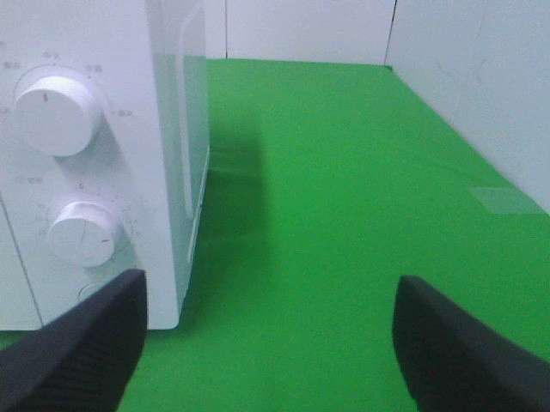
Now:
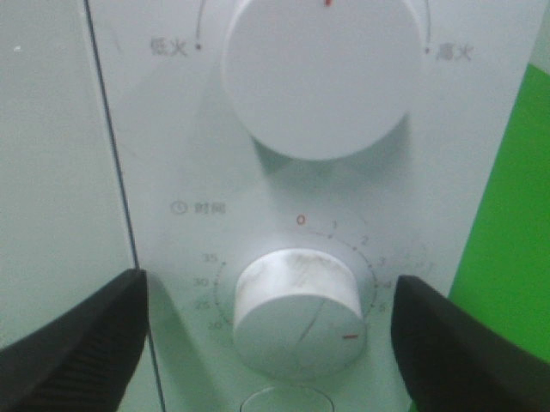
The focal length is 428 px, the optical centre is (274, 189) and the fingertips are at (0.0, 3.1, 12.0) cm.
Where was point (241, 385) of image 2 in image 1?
[66, 269]
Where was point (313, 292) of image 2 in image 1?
[79, 218]
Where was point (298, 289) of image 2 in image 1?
[74, 216]
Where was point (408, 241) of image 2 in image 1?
[138, 197]
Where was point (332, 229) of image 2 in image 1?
[98, 191]
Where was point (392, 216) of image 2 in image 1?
[126, 184]
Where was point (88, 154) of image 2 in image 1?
out of view
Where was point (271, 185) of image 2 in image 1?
[62, 169]
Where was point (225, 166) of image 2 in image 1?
[39, 160]
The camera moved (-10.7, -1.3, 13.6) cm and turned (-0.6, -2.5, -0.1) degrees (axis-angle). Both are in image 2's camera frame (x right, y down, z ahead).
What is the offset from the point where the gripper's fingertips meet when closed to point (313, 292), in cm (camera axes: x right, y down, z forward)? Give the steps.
In image 1: (79, 218)
Lens distortion: small
With the camera's turn undone = (79, 218) rotated by (0.6, 2.5, 0.1) degrees = (101, 213)
Parallax in x = 101 − 313 = -212 px
Pixels from centre = 101 − 274 = -173 px
Depth = (focal length × move right − pixels from centre × move ahead) / parallax = (428 × (-10.7) − (-173) × 13.6) / (-212) = (-4579.6 − (-2352.8)) / (-212) = -2226.8 / (-212) = 10.5 cm
Right of the camera = (x − centre x) × depth / focal length = (313 − 274) × 10.5 / 428 = 1.0 cm
Down from the camera = (y − centre y) × depth / focal length = (292 − 189) × 10.5 / 428 = 2.5 cm
From the fingertips = (right, down, depth) − fingertips = (1.0, 2.5, 10.5) − (0.0, 3.1, 12.0) = (1.0, -0.6, -1.5) cm
Would the fingertips close on that exact spot? maybe
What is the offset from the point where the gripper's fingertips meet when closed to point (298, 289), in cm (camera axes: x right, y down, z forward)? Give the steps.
In image 1: (74, 216)
Lens distortion: small
With the camera's turn undone = (74, 216) rotated by (0.6, 2.5, 0.1) degrees = (96, 211)
Parallax in x = 96 − 298 = -202 px
Pixels from centre = 96 − 274 = -178 px
Depth = (focal length × move right − pixels from centre × move ahead) / parallax = (428 × (-10.7) − (-178) × 13.6) / (-202) = (-4579.6 − (-2420.8)) / (-202) = -2158.8 / (-202) = 10.7 cm
Right of the camera = (x − centre x) × depth / focal length = (298 − 274) × 10.7 / 428 = 0.6 cm
Down from the camera = (y − centre y) × depth / focal length = (289 − 189) × 10.7 / 428 = 2.5 cm
From the fingertips = (right, down, depth) − fingertips = (0.6, 2.5, 10.7) − (0.0, 3.1, 12.0) = (0.6, -0.6, -1.3) cm
Would the fingertips close on that exact spot? maybe
